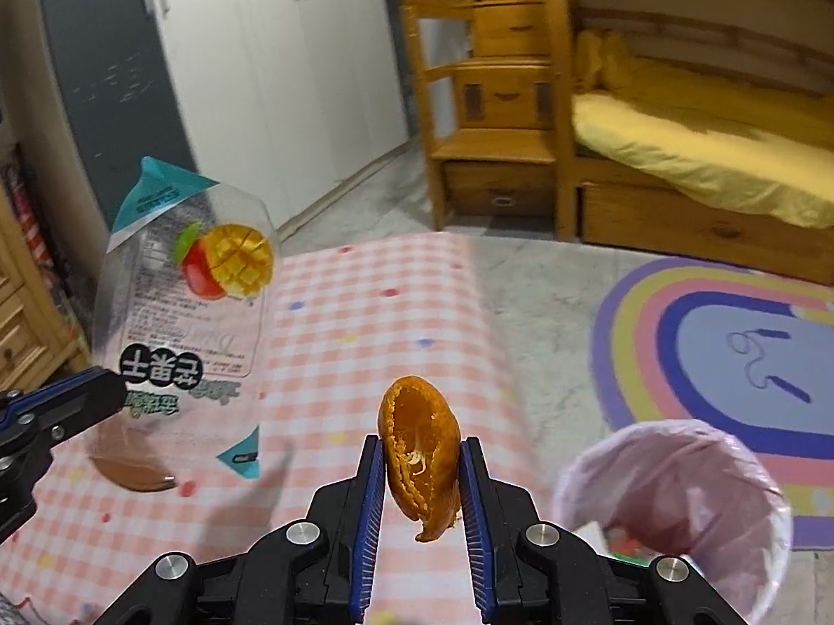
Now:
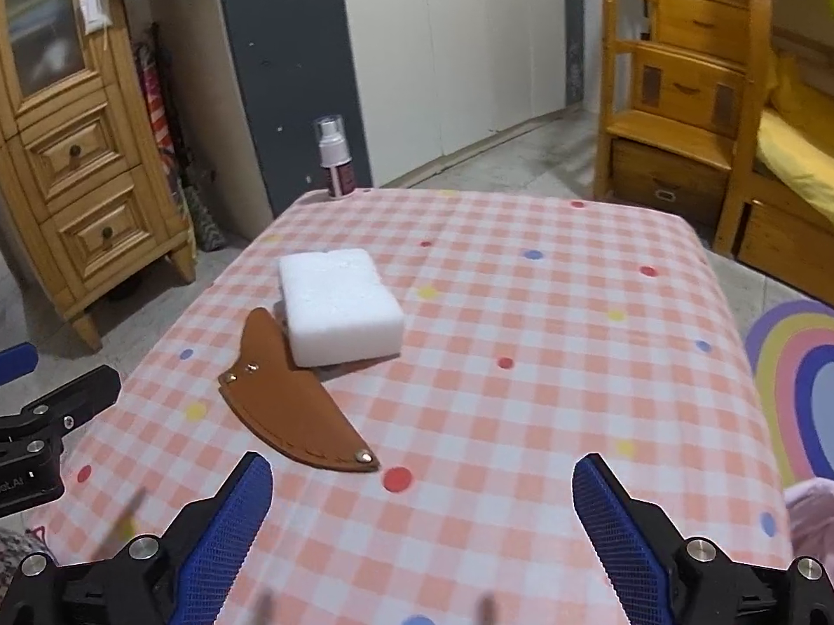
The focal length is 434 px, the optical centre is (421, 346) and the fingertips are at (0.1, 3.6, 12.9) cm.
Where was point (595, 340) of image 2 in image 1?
[329, 362]
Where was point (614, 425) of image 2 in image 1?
[330, 424]
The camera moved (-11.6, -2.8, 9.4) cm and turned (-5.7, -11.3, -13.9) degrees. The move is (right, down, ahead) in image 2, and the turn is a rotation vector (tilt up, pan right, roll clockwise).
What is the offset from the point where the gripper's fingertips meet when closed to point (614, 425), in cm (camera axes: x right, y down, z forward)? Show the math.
Match in image 1: (330, 424)
Lens distortion: too large to triangulate
Estimated depth ≈ 21.6 cm
Right of the camera ≈ 10.5 cm
Down from the camera ≈ 4.3 cm
From the fingertips = (right, down, depth) - fingertips = (10.5, 4.3, 21.6) - (0.1, 3.6, 12.9) = (10.4, 0.7, 8.7) cm
Would closing now pinch that exact spot? no
